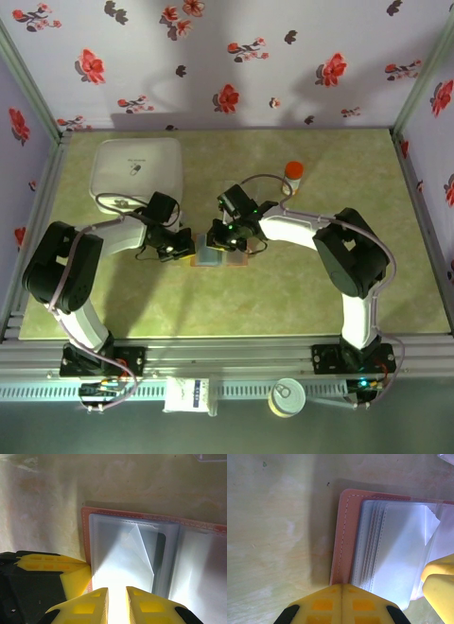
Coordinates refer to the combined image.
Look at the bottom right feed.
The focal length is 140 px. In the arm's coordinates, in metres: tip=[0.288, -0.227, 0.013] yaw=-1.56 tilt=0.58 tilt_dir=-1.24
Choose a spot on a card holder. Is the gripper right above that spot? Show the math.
Card holder: pixel (342, 535)
Going straight down, the gripper lands at: (340, 580)
Offset right in the picture ≈ -0.003 m
Offset up in the picture ≈ 0.035 m
Picture right, in the arm's axes = (cos(yaw), sin(yaw)) = (cos(-1.56), sin(-1.56)) = (0.011, -1.000)
Picture up, in the arm's axes = (-sin(yaw), cos(yaw)) = (1.000, 0.011)
Move = offset right × picture right + offset up × picture up = -0.003 × (0.011, -1.000) + 0.035 × (1.000, 0.011) = (0.035, 0.003) m
New position = tip + move = (0.288, -0.227) + (0.035, 0.003) = (0.323, -0.224) m
Distance to move = √(0.035² + 0.003²) = 0.035 m
Lined up (within 0.02 m)? 0.035 ≥ 0.02, so no
